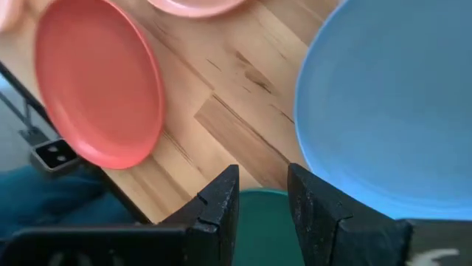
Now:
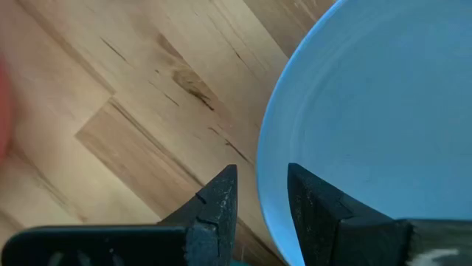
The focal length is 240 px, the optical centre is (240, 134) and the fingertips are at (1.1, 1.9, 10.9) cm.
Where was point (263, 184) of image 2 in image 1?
[303, 135]
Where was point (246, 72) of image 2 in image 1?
[289, 67]
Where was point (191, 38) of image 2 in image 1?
[254, 50]
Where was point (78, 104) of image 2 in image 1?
[195, 98]
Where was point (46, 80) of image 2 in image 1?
[179, 86]
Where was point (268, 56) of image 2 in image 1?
[301, 54]
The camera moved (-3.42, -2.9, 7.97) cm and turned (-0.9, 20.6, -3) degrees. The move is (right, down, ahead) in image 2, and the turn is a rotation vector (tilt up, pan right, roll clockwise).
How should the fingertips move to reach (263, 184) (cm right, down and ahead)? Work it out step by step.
Same point in image 1: (303, 135)
Lens distortion: small
Corrected for the turn = (303, 135) rotated by (0.9, -20.6, 3) degrees = (215, 132)
Parallax in y = 132 - 184 = -52 px
Pixels from centre = 132 - 134 = -2 px
Depth = (focal length * move down - pixels from centre * move ahead) / parallax = (240 * (-2.9) - (-2) * 7.97) / (-52) = (-696 - (-15.94)) / (-52) = -680.06 / (-52) = 13.1 cm
Right of the camera = (x - centre x) * depth / focal length = (263 - 240) * 13.1 / 240 = 1.3 cm
Down from the camera = (y - centre y) * depth / focal length = (184 - 134) * 13.1 / 240 = 2.7 cm
Offset = (right, down, depth) - fingertips = (1.3, 2.7, 13.1) - (1.1, 1.9, 10.9) = (0.2, 0.8, 2.2) cm
Between the fingers? no
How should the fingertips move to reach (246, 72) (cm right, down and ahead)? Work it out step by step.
Same point in image 1: (289, 67)
Lens distortion: small
Corrected for the turn = (289, 67) rotated by (0.9, -20.6, 3) degrees = (205, 64)
Parallax in x = 205 - 246 = -41 px
Pixels from centre = 205 - 240 = -35 px
Depth = (focal length * move right - pixels from centre * move ahead) / parallax = (240 * (-3.42) - (-35) * 7.97) / (-41) = (-820.8 - (-278.95)) / (-41) = -541.85 / (-41) = 13.2 cm
Right of the camera = (x - centre x) * depth / focal length = (246 - 240) * 13.2 / 240 = 0.3 cm
Down from the camera = (y - centre y) * depth / focal length = (72 - 134) * 13.2 / 240 = -3.4 cm
Offset = (right, down, depth) - fingertips = (0.3, -3.4, 13.2) - (1.1, 1.9, 10.9) = (-0.8, -5.3, 2.3) cm
Between the fingers? no
